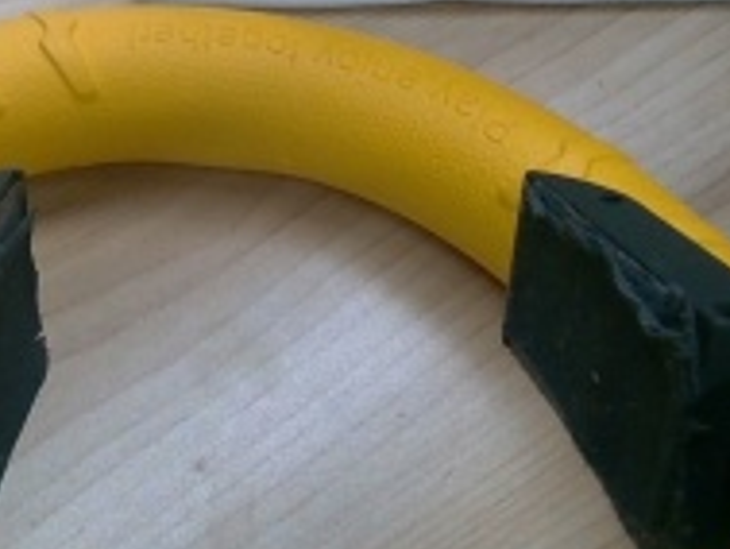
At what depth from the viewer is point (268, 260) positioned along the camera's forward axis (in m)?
0.234

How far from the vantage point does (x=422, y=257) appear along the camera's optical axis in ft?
0.794

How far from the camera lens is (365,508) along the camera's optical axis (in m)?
0.208

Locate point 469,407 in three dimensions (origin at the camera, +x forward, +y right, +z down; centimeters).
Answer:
(22.5, 2.6, 3.4)

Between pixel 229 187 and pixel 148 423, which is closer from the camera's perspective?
pixel 148 423

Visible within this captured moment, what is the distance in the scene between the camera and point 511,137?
217mm

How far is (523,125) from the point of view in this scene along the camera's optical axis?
219mm

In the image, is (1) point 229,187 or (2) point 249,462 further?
(1) point 229,187

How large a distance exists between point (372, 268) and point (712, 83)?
0.453ft

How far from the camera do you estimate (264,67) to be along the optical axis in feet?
0.710

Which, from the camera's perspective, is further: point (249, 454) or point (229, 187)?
point (229, 187)

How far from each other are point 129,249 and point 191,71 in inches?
2.10

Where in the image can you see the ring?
(214,86)

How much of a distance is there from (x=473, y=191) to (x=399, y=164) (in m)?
0.020

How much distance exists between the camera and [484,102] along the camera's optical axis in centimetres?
22.1

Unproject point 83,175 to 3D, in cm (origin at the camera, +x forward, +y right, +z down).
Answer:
(23.9, -8.4, -2.9)

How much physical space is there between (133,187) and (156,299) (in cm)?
3.8

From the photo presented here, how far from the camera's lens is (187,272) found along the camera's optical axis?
0.229 m
